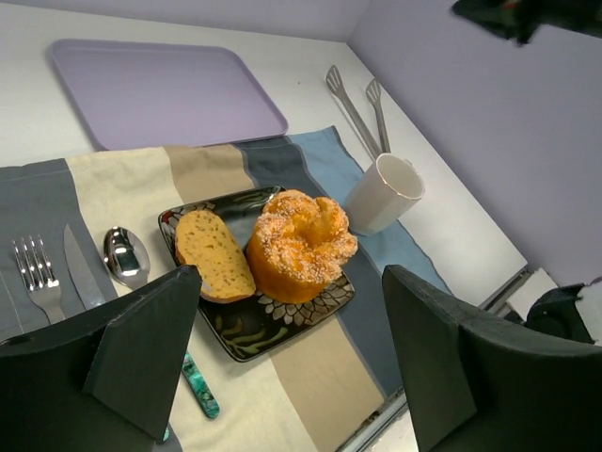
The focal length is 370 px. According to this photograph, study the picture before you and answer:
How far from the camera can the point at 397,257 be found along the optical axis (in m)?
0.575

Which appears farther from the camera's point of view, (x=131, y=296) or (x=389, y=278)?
(x=389, y=278)

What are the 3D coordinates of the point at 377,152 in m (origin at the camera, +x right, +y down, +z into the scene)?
(0.145, -0.155, 0.721)

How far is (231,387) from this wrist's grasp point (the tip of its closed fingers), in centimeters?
25.6

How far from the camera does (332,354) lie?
1.404 ft

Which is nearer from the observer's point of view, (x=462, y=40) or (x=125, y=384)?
(x=125, y=384)

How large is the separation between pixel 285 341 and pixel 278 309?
1.74 inches

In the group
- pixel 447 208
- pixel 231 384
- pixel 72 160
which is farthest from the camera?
pixel 447 208

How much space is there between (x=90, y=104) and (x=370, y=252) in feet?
1.416

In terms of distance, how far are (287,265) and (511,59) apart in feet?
2.156

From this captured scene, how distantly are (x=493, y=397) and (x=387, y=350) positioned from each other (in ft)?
1.404

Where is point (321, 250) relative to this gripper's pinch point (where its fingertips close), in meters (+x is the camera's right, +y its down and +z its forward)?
(0.025, 0.005, 0.251)

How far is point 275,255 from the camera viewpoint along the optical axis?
37.3 centimetres

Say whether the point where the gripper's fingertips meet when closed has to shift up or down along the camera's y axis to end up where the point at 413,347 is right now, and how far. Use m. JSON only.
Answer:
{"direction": "down", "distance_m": 0.019}

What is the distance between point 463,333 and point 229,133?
53.2 cm

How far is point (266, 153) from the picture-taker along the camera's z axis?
0.560m

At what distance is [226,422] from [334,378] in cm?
13.1

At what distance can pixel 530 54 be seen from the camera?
68.6 centimetres

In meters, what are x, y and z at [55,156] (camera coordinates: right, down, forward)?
(-0.280, -0.084, 0.411)

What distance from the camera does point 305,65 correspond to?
789 millimetres

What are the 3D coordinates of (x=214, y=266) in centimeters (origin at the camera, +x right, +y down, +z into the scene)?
(-9.2, 3.6, 38.2)

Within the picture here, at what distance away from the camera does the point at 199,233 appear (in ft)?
1.304

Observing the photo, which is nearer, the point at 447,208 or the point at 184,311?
the point at 184,311

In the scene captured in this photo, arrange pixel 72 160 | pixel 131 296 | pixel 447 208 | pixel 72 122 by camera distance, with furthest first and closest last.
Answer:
pixel 447 208 > pixel 72 122 > pixel 72 160 > pixel 131 296

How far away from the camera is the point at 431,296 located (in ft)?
0.340

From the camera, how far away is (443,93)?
82.2 cm

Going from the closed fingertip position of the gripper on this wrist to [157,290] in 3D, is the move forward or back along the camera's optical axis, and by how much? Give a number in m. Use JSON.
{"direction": "back", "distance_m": 0.039}
